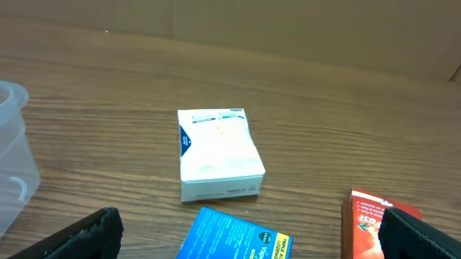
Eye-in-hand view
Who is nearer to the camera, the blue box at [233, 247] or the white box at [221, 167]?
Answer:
blue box
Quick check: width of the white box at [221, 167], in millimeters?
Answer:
77
